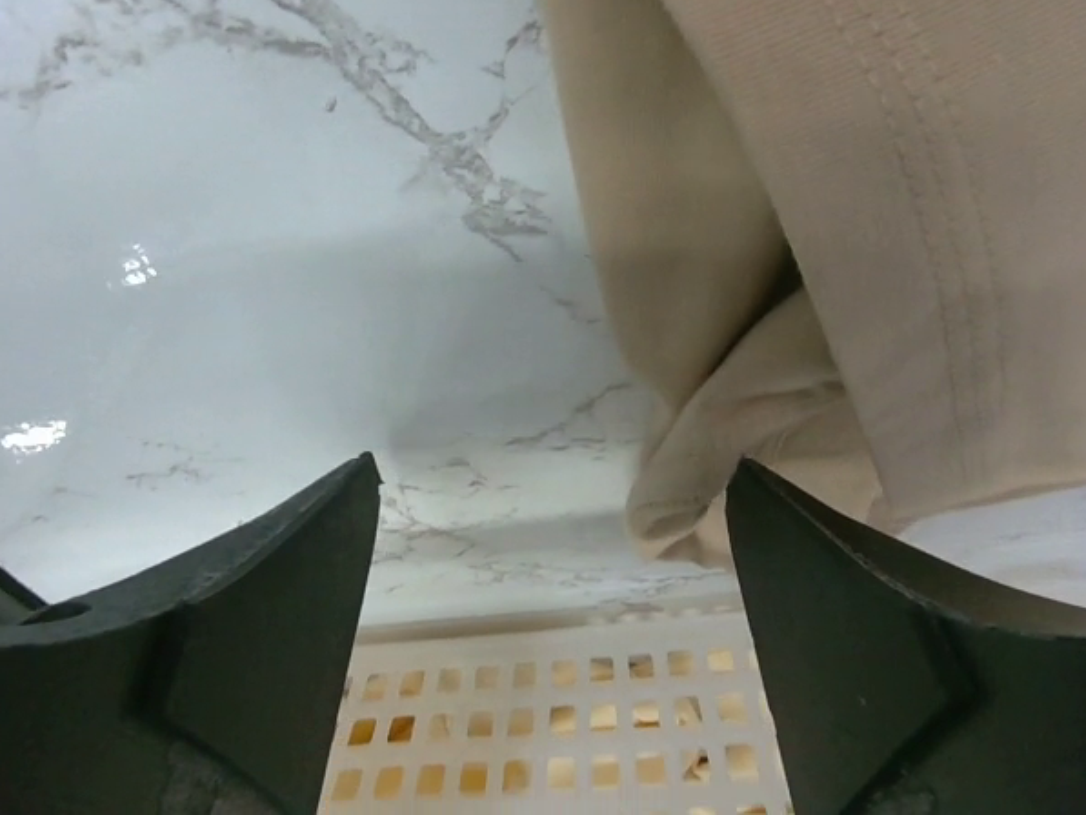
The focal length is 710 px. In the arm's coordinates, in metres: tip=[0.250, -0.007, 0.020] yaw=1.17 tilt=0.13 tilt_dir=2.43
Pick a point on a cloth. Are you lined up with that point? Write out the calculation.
Cloth: pixel (721, 59)
Going straight down, the gripper lands at: (547, 433)
Gap right in the image ≈ 0.020 m
Gap up in the image ≈ 0.089 m
Image right, in the arm's axes = (cos(yaw), sin(yaw)) = (cos(1.17), sin(1.17)) = (0.390, 0.921)
Image up, in the arm's axes = (-sin(yaw), cos(yaw)) = (-0.921, 0.390)
Move = gap right × image right + gap up × image up = 0.020 × (0.390, 0.921) + 0.089 × (-0.921, 0.390) = (-0.074, 0.053) m
Target = tip + move = (0.250, -0.007) + (-0.074, 0.053) = (0.176, 0.046) m
Length of the move = √((-0.074)² + 0.053²) = 0.091 m
Lined up (within 0.02 m)? 0.091 ≥ 0.02, so no
